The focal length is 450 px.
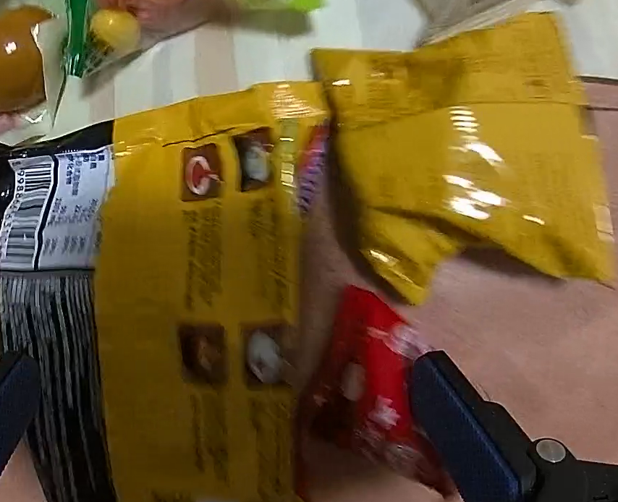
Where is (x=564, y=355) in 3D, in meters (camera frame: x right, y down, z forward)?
(0.145, 0.059, 0.216)

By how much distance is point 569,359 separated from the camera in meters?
0.216

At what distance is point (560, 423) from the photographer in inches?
8.52

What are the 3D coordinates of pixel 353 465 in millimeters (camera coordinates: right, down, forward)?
(26, 106, 204)

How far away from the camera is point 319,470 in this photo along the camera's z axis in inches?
7.98

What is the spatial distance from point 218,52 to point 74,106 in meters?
0.076

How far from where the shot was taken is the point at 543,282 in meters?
0.213

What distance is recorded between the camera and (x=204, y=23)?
0.634ft

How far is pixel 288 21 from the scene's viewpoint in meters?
0.196

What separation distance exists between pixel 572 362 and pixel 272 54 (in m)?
0.229

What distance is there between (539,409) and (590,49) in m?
0.202

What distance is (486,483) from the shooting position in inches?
3.03

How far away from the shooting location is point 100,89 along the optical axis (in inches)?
7.49

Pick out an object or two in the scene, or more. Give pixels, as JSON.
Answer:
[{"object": "yellow packet", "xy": [466, 163]}, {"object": "large yellow-and-black packet", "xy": [170, 315]}, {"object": "brown egg pack", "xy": [7, 69]}, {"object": "small red packet", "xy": [372, 387]}]
